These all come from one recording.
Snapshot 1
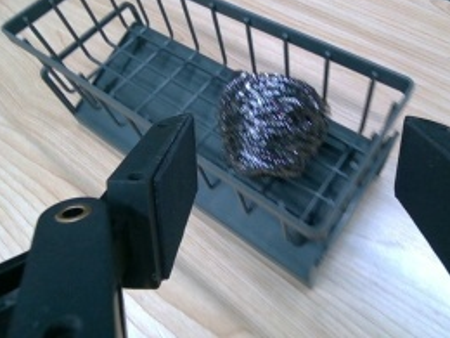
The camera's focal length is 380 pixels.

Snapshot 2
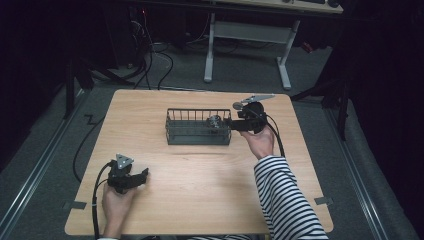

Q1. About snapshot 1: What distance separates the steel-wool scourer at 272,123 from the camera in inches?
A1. 7.1

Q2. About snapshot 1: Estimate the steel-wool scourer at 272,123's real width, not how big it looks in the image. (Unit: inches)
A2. 2.2

